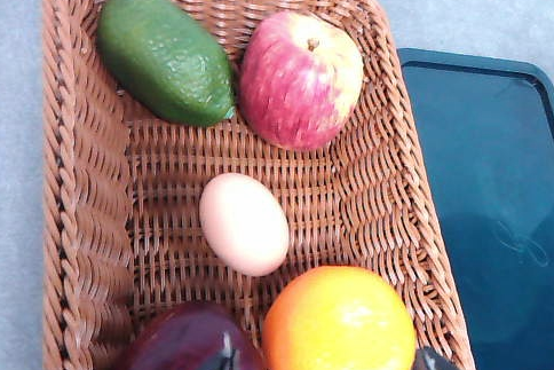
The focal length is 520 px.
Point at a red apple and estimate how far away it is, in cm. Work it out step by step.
Location: (302, 64)
Edge pixels: (280, 146), (318, 19)
Size in pixels = sqrt((318 - 280)**2 + (146 - 19)**2) = 133 px
Physical size ~ 7.7 cm
Depth = focal length * physical size / size in pixels = 520 * 7.7 / 133 = 30.1 cm
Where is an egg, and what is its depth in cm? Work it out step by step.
Location: (244, 225)
Edge pixels: (206, 185), (282, 261)
Size in pixels = sqrt((282 - 206)**2 + (261 - 185)**2) = 107 px
Physical size ~ 5.8 cm
Depth = focal length * physical size / size in pixels = 520 * 5.8 / 107 = 28.2 cm
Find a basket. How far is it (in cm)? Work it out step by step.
Location: (127, 253)
Edge pixels: (45, 218), (415, 138)
Size in pixels = sqrt((415 - 45)**2 + (218 - 138)**2) = 379 px
Physical size ~ 20.0 cm
Depth = focal length * physical size / size in pixels = 520 * 20.0 / 379 = 27.4 cm
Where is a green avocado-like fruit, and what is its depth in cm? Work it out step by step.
Location: (173, 67)
Edge pixels: (132, 95), (200, 27)
Size in pixels = sqrt((200 - 132)**2 + (95 - 27)**2) = 96 px
Physical size ~ 5.5 cm
Depth = focal length * physical size / size in pixels = 520 * 5.5 / 96 = 29.8 cm
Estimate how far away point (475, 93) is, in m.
0.430
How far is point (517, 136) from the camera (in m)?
0.430
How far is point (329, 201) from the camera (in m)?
0.338
